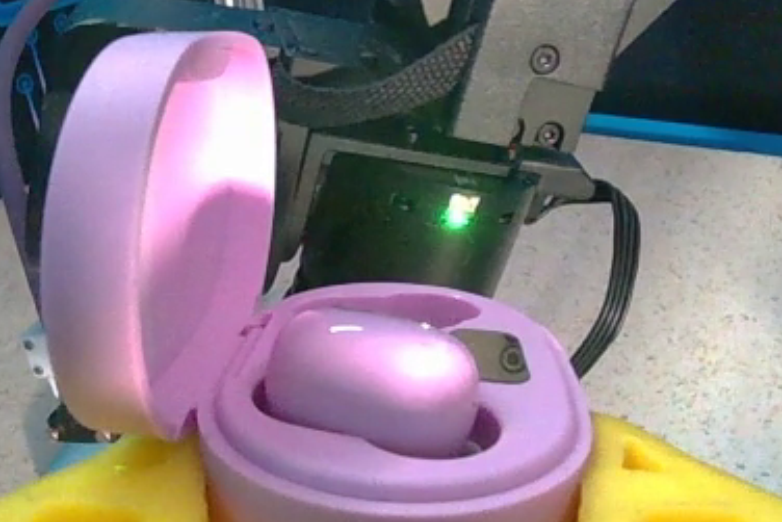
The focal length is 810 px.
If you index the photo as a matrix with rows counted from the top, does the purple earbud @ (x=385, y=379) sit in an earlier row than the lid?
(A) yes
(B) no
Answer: (B) no
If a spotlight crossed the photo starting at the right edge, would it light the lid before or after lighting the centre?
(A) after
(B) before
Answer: (A) after
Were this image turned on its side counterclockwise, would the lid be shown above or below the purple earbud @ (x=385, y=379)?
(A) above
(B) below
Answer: (B) below
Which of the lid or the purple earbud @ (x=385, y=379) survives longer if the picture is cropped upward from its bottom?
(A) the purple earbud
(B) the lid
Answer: (B) the lid
